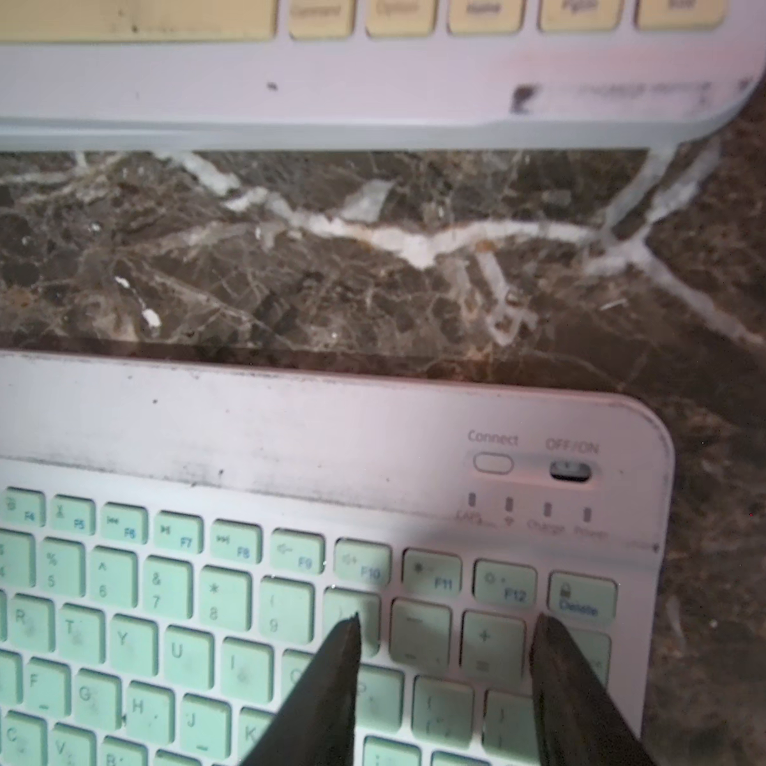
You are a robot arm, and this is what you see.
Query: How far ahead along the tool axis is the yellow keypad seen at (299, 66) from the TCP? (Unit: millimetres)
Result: 46 millimetres in the pointing direction.
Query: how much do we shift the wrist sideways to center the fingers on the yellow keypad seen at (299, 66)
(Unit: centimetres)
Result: Just about 3.1 centimetres to the left.
